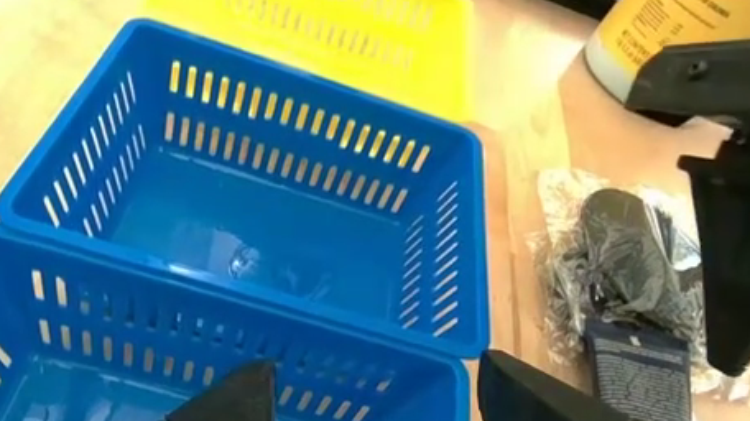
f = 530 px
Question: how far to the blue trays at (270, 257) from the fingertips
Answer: 13.2 centimeters

